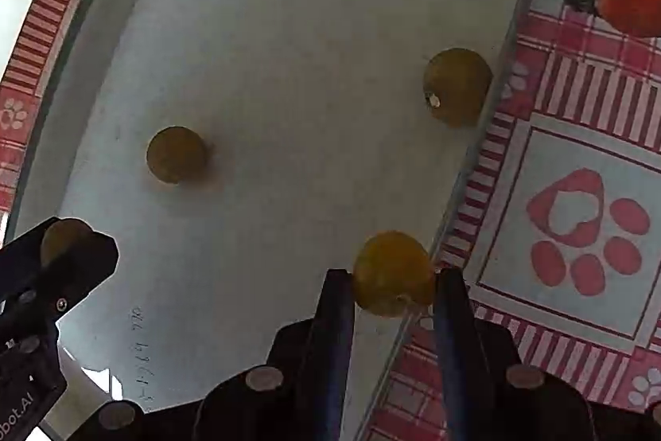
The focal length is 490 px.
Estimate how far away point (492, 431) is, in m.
0.07
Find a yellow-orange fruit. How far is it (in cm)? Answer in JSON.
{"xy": [391, 271], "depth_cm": 11.3}
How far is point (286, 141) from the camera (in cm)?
19.6
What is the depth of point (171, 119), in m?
0.21
